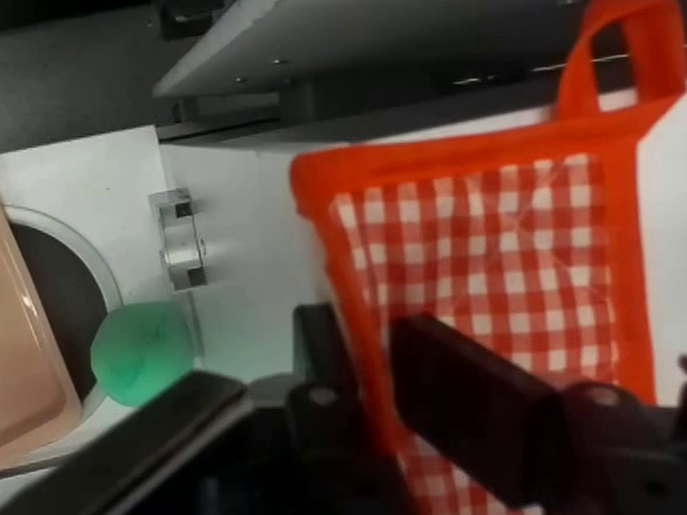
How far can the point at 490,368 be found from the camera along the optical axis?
14.1 cm

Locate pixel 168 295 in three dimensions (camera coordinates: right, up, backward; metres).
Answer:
(-0.115, -0.025, -0.528)

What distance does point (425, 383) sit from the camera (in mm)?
158

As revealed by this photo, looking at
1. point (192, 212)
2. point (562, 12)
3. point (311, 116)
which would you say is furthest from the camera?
point (311, 116)

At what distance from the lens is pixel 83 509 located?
0.302 feet

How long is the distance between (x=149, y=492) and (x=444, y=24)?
196 mm

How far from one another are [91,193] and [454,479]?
0.398 m

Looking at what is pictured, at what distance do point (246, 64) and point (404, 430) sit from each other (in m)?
0.211

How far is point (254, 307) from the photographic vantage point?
0.981 feet

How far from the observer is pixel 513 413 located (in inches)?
5.30

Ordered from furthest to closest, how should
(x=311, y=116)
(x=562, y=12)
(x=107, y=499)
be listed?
(x=311, y=116) → (x=562, y=12) → (x=107, y=499)

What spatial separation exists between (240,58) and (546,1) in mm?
118

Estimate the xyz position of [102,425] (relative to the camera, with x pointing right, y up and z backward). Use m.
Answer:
(-0.160, -0.112, -0.528)

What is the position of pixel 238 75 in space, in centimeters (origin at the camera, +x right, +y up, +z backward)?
(-5.1, 8.7, -39.2)

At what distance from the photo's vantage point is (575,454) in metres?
0.115

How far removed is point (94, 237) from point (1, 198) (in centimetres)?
6.3

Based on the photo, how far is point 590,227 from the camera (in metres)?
0.172

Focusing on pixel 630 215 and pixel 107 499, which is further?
pixel 630 215

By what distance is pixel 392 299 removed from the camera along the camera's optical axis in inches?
6.47

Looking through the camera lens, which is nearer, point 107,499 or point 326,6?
point 107,499

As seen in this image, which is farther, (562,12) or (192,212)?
(192,212)

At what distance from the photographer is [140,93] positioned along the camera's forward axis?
0.925 metres
